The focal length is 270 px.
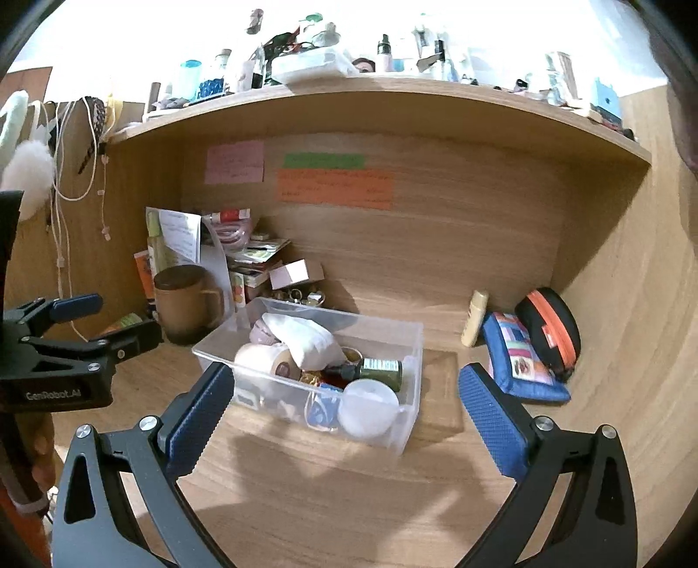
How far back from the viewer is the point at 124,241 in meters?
0.381

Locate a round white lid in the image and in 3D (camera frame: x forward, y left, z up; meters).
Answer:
(369, 406), at (0.231, -0.022, -0.106)

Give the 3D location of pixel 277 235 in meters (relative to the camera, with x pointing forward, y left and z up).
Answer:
(0.498, 0.128, 0.106)

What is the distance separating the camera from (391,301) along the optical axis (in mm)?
491

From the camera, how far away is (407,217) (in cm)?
42.9

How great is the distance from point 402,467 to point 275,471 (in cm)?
13.0

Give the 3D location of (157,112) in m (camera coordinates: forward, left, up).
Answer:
(0.241, 0.258, 0.246)

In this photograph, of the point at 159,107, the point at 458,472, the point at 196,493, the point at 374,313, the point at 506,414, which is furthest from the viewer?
the point at 374,313

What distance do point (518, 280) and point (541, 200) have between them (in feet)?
0.490

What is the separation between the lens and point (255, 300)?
0.406 metres

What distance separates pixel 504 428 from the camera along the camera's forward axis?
0.066 meters

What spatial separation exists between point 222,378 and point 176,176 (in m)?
0.590

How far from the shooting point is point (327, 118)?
0.302 metres

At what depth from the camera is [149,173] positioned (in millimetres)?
404

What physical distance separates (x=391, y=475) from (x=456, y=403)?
143 mm

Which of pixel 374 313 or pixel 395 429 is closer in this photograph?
pixel 395 429

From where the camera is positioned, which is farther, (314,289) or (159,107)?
(314,289)

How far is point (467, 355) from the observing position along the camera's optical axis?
1.367 ft
